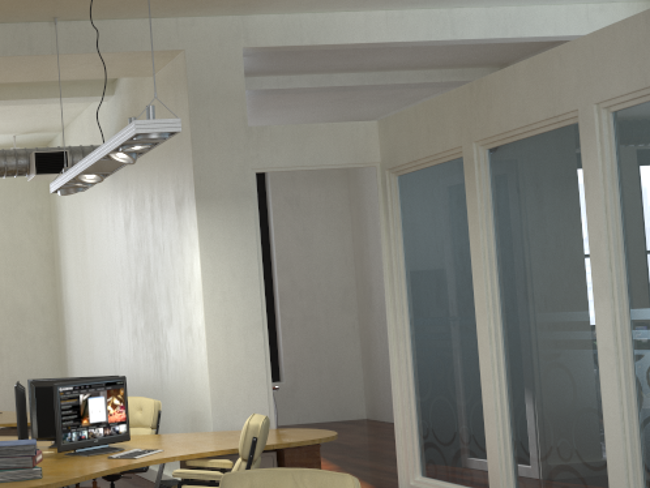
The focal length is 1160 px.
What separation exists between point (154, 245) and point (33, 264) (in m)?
5.49

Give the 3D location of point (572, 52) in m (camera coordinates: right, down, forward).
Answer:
(1.58, -1.28, 8.74)

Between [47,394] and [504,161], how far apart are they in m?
3.95

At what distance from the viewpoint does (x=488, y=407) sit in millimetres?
9862

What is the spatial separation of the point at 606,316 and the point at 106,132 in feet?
22.3

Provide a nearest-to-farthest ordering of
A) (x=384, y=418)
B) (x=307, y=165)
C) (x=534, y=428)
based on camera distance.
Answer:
(x=534, y=428)
(x=307, y=165)
(x=384, y=418)

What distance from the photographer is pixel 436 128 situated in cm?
1040

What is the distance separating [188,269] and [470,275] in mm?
2448

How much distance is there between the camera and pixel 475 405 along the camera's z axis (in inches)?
401

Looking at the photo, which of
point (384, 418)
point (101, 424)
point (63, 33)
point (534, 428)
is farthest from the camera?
point (384, 418)

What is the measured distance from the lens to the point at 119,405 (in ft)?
29.0

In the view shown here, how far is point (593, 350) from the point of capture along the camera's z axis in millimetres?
8805

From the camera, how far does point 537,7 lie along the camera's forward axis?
39.6ft

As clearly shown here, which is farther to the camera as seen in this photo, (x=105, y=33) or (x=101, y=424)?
(x=105, y=33)

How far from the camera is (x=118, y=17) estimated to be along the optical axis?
10.4 meters

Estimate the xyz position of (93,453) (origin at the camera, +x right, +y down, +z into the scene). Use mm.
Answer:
(-1643, 1541, 8406)

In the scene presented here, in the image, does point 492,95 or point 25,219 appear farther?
point 25,219

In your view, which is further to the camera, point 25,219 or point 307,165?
point 25,219

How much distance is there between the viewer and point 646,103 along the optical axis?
324 inches

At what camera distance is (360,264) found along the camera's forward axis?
60.9ft

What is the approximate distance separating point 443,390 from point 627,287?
101 inches

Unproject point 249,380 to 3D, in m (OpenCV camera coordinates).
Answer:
(-0.65, 1.22, 10.65)

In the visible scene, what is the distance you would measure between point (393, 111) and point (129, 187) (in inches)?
226
